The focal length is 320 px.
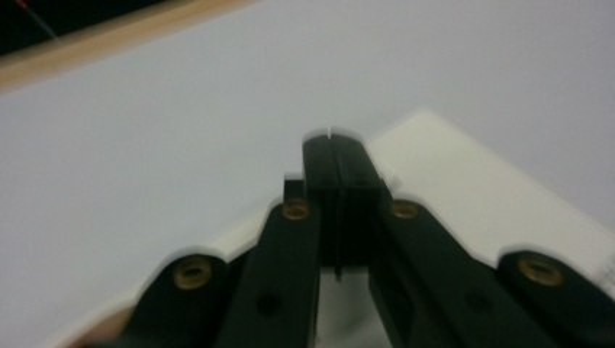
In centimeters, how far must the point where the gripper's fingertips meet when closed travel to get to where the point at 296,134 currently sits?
6.6

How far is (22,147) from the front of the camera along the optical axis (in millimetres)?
198

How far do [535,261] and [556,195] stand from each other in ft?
0.296

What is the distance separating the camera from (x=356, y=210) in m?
0.083

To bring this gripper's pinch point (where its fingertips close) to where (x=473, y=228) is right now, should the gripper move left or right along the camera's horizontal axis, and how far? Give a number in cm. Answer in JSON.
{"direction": "right", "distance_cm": 4.3}

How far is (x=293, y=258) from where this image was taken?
0.061m

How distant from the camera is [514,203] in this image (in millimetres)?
104

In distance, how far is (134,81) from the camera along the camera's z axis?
0.744 ft

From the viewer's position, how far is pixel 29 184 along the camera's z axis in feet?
0.580

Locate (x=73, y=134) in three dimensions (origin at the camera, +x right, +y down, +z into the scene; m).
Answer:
(-0.150, -0.026, 0.199)

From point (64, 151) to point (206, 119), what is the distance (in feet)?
0.293

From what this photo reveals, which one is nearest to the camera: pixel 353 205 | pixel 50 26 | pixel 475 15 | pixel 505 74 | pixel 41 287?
pixel 353 205

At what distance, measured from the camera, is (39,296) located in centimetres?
13.4

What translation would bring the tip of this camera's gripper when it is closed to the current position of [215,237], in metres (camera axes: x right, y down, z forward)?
(-0.051, 0.026, 0.028)

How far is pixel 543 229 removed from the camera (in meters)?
0.098

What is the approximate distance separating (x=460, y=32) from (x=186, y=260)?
221mm

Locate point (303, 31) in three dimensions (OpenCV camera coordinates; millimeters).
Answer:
(-3, -108, 236)

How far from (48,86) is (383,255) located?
28.7 centimetres

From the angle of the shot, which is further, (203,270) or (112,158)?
(112,158)

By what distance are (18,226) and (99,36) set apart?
0.230 meters

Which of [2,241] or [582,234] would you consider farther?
[2,241]

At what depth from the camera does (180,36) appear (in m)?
0.259

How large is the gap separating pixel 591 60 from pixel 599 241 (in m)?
0.136

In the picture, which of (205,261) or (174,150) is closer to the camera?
(205,261)

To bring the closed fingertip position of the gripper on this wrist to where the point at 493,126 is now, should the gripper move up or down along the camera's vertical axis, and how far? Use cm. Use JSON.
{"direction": "up", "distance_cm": 2.6}

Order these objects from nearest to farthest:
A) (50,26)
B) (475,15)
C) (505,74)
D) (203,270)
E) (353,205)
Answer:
(203,270)
(353,205)
(505,74)
(475,15)
(50,26)

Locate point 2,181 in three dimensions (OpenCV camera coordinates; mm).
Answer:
(-177, 4, 181)
